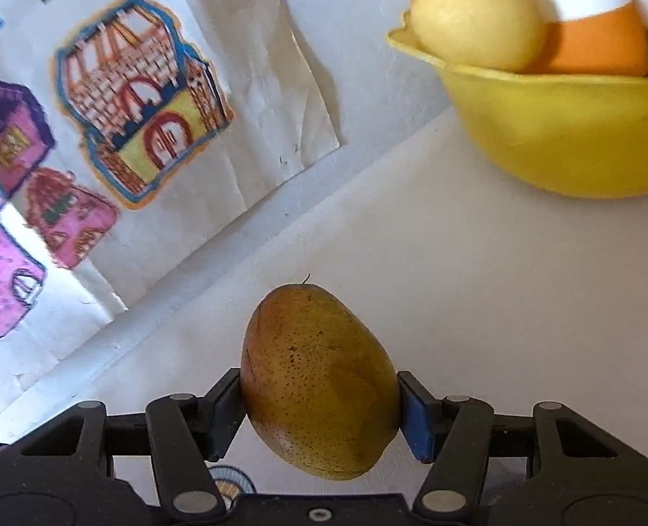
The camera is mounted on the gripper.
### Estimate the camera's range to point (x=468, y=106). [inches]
approximately 7.8 in

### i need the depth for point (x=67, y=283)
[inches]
approximately 8.5 in

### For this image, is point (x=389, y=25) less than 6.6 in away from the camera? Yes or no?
no

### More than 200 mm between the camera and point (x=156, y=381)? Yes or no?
yes

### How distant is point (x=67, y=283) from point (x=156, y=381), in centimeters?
approximately 8.2 cm

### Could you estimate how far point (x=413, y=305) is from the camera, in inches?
approximately 8.3 in

